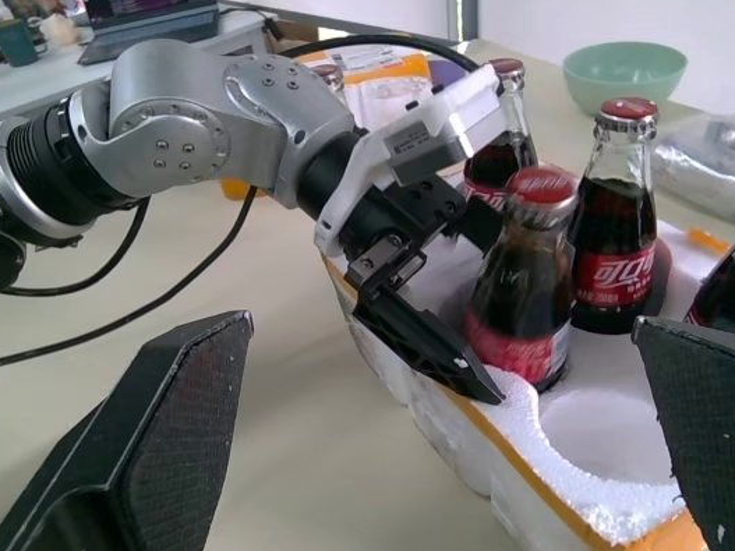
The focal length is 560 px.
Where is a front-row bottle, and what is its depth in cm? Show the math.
Location: (525, 279)
Edge pixels: (481, 270), (571, 280)
Size in the image = √((571 - 481)² + (280 - 270)²) = 91 px
Real size ≈ 4.4 cm
Depth = focal length · real size / size in the image = 560 · 4.4 / 91 = 27.1 cm
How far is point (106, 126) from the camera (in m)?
0.252
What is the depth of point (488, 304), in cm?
26.7
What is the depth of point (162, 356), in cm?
7.5
